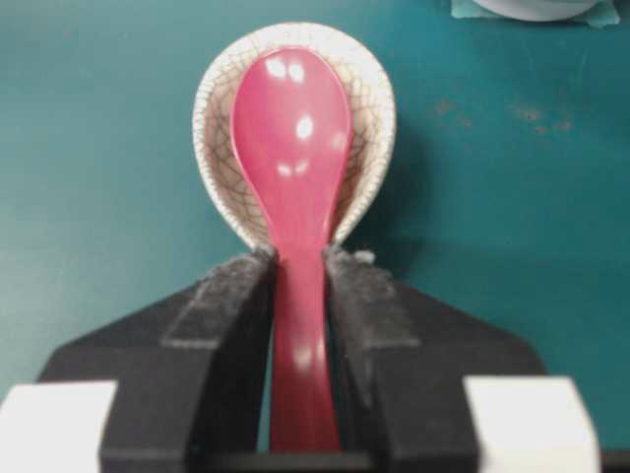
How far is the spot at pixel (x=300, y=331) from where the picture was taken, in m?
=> approx. 0.155 m
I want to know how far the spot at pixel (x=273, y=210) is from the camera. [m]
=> approx. 0.177 m
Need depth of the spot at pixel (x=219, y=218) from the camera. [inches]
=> approx. 8.2 in
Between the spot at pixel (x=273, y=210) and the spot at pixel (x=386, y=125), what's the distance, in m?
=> approx. 0.044 m
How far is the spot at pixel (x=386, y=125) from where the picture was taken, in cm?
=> approx. 19.1 cm
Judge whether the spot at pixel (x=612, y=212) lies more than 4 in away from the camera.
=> yes
